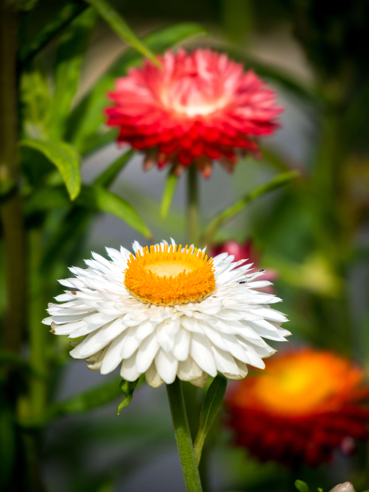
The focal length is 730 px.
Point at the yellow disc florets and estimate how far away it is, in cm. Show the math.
Position in the image: (170, 276)
Opposite edges: (125, 275), (213, 276)
Size in the image = √((213 − 125)² + (276 − 275)²) = 88 px
Physical size ≈ 2.0 cm
Distance = focal length × physical size ÷ size in the image = 730 × 2.0 ÷ 88 = 16.6 cm
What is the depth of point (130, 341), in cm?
16.0
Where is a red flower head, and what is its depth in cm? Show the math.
Position in the image: (192, 109)
Opposite edges: (106, 109), (280, 111)
Size in the image = √((280 − 106)² + (111 − 109)²) = 174 px
Physical size ≈ 5.6 cm
Distance = focal length × physical size ÷ size in the image = 730 × 5.6 ÷ 174 = 23.5 cm
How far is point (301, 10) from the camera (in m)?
0.305
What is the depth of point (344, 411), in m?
0.249
